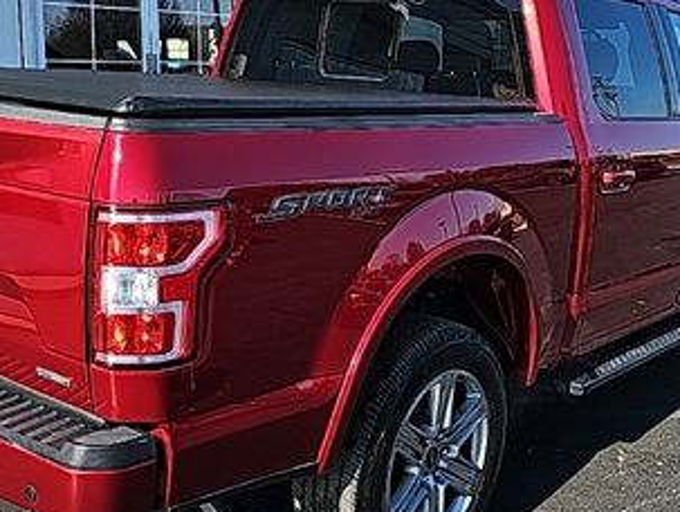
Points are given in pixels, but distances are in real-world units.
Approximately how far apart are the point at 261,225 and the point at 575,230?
5.64 ft

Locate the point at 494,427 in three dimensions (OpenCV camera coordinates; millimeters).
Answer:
(551, 609, 3590)

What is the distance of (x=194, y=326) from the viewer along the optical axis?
2366 millimetres

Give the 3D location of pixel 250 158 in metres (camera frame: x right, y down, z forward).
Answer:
(-0.22, -0.24, 2.44)

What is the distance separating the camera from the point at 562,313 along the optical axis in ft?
12.5

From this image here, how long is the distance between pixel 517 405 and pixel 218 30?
202 inches

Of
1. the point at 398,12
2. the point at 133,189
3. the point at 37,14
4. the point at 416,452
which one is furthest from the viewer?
the point at 37,14

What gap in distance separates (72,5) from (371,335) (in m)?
5.66

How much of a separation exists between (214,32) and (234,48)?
425 centimetres

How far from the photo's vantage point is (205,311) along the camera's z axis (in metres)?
2.37

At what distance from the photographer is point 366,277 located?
2.80 metres

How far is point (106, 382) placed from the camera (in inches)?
93.3

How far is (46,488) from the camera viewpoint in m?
2.39

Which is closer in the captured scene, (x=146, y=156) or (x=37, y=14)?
(x=146, y=156)

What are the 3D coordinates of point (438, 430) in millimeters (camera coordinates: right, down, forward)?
(330, 580, 3378)

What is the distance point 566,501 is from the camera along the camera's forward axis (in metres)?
4.03

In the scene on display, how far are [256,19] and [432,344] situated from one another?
2.19 metres

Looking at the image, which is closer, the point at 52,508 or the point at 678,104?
the point at 52,508

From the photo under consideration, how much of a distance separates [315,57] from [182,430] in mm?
2504

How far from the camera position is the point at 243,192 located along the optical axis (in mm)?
2406

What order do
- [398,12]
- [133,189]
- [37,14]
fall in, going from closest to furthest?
[133,189], [398,12], [37,14]

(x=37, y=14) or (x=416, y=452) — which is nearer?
(x=416, y=452)

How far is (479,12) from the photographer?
4.01m
